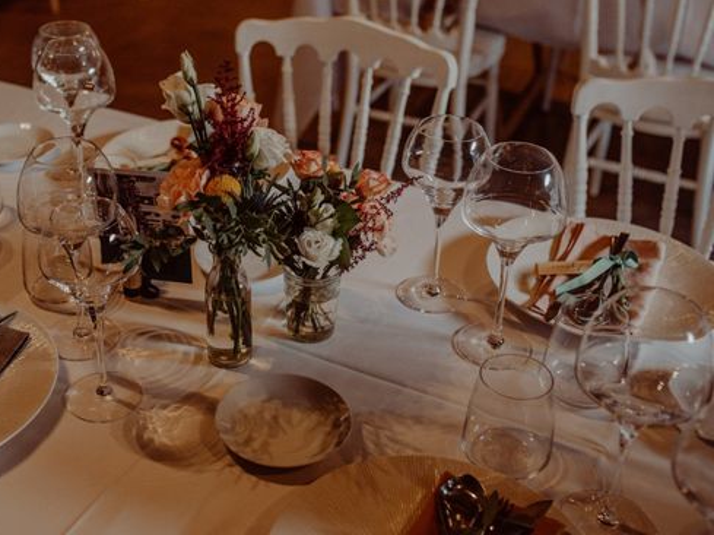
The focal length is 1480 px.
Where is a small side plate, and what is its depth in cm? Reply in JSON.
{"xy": [282, 420], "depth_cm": 133.3}
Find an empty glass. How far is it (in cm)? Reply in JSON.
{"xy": [510, 224], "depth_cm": 141.7}
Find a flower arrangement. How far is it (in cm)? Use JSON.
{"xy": [224, 190], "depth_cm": 128.3}
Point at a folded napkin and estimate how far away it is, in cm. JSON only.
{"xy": [600, 249], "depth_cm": 151.8}
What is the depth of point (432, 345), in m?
1.440
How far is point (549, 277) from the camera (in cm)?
149.0
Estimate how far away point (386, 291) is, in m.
1.518
